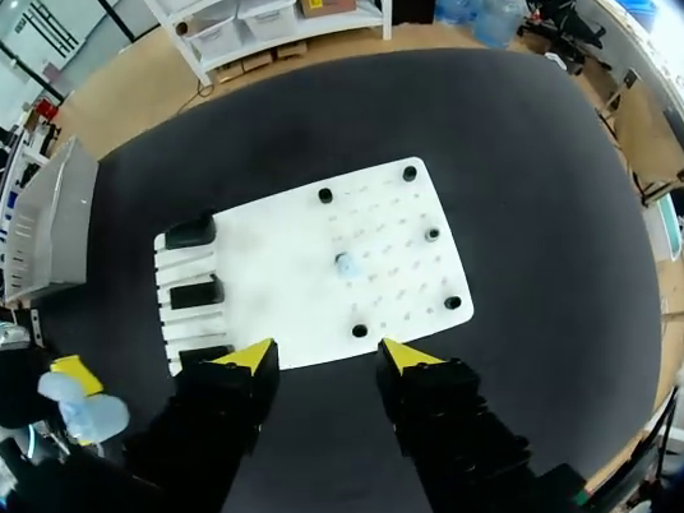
ok so point (147, 255) and point (490, 291), which one is further away from the camera in this shot
Options: point (490, 291) | point (147, 255)
Answer: point (147, 255)
Would you say the earbud at (345, 263) sits under 30 centimeters away from the camera?
Options: Yes | No
Answer: Yes
What's the depth of point (352, 466) in this frame?
Options: 20 centimeters | 31 centimeters
Answer: 20 centimeters
Which sits in front relative to the camera, point (349, 111) or point (299, 301)?
Options: point (299, 301) | point (349, 111)
Answer: point (299, 301)
How far does point (273, 331) lie from the point of view of this shot?
Options: 22 centimeters | 36 centimeters
Answer: 22 centimeters
What distance separates point (147, 255) from the earbud at (345, 263)?
Options: 46 centimeters | 23 centimeters | 12 centimeters
Answer: 23 centimeters
What depth would a depth sensor at the camera report for point (252, 338)?
Options: 22 centimeters | 14 centimeters
Answer: 22 centimeters
